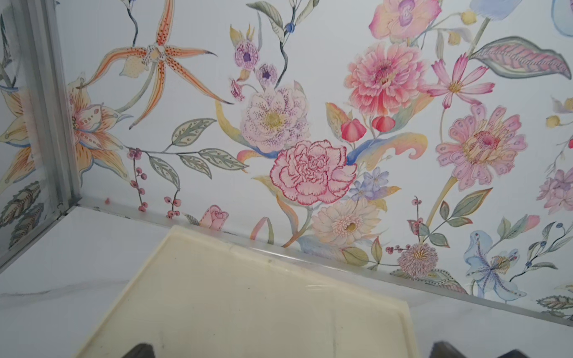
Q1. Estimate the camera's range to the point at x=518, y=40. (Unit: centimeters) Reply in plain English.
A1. 42.1 centimeters.

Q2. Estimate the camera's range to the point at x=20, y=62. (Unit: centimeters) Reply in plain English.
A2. 42.5 centimeters.

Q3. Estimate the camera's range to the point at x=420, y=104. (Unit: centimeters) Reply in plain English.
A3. 46.9 centimeters.

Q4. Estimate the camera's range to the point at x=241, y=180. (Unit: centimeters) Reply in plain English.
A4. 54.0 centimeters.

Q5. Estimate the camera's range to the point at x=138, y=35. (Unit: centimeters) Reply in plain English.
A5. 44.2 centimeters.

